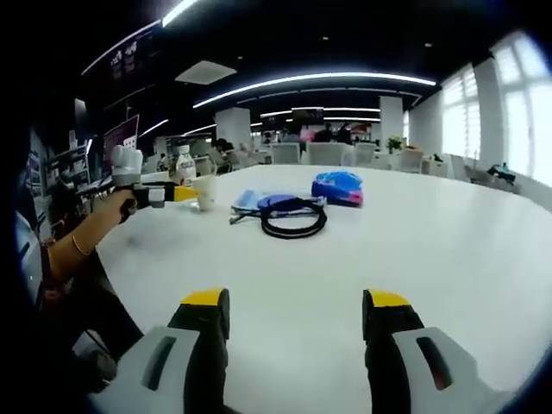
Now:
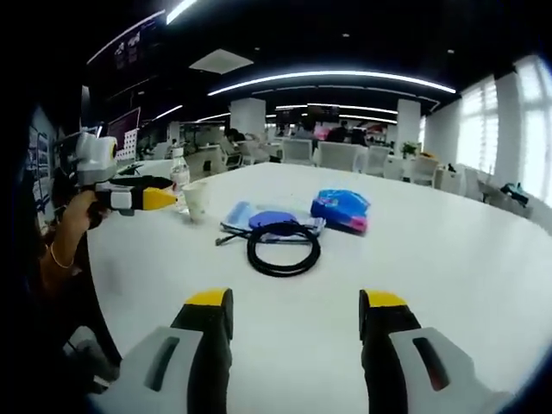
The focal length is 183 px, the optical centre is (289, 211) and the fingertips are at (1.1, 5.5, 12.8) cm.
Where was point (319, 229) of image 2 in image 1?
[322, 203]
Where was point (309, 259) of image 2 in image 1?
[318, 224]
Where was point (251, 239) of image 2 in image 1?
[262, 215]
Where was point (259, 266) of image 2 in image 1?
[273, 232]
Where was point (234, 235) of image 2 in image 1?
[244, 215]
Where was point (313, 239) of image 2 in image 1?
[318, 209]
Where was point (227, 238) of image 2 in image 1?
[239, 217]
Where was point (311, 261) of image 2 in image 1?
[320, 225]
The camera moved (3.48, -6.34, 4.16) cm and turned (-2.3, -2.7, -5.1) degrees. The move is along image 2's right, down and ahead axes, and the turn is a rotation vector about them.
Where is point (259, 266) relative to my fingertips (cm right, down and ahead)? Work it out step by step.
Same point in image 1: (273, 232)
Lens distortion: small
Without the rotation = (273, 232) rotated by (2.3, 2.7, 5.1) degrees = (280, 223)
Disparity in y = 223 - 266 = -43 px
Pixels from centre = 223 - 211 = 12 px
Depth = (focal length · move down - pixels from centre · move ahead) / disparity = (183 · (-6.34) - 12 · 4.16) / (-43) = (-1160.22 - 49.92) / (-43) = -1210.14 / (-43) = 28.1 cm
Right of the camera ≈ -4.9 cm
Down from the camera ≈ 8.8 cm
From the fingertips = (right, down, depth) - fingertips = (-4.9, 8.8, 28.1) - (1.1, 5.5, 12.8) = (-6.0, 3.3, 15.3) cm
Would closing now pinch that exact spot? no
